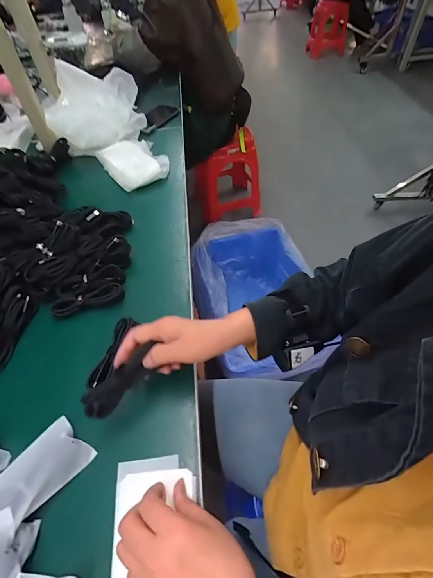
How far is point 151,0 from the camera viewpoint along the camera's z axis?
0.895 m

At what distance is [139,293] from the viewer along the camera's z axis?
63.0 cm

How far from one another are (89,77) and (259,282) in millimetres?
972

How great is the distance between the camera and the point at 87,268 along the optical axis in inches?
19.24

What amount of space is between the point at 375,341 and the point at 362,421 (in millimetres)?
62

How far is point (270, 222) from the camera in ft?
4.124

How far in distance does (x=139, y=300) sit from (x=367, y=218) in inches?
58.36

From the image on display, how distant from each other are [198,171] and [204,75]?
50.7cm

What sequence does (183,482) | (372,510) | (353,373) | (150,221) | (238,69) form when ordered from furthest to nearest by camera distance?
(238,69) > (150,221) > (183,482) > (353,373) > (372,510)

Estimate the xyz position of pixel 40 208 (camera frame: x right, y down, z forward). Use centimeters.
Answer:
(-33.9, -15.5, 56.1)

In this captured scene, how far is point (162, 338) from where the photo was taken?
33.3 cm

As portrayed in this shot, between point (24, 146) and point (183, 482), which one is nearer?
point (183, 482)

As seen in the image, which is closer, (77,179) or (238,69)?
(77,179)

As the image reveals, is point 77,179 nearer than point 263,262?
Yes

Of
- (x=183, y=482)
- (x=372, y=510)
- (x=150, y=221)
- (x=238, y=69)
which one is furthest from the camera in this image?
(x=238, y=69)

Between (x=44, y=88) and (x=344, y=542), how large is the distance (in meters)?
1.002

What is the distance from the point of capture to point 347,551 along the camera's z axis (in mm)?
176

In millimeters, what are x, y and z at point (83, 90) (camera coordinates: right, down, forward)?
(-329, -493, 723)

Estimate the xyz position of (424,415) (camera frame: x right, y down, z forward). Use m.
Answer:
(0.101, 0.062, 0.142)

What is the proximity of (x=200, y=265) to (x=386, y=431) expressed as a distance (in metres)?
1.003

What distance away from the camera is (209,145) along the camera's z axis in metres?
1.342

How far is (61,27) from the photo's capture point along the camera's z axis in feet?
4.871

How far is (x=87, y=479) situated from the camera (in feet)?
1.135
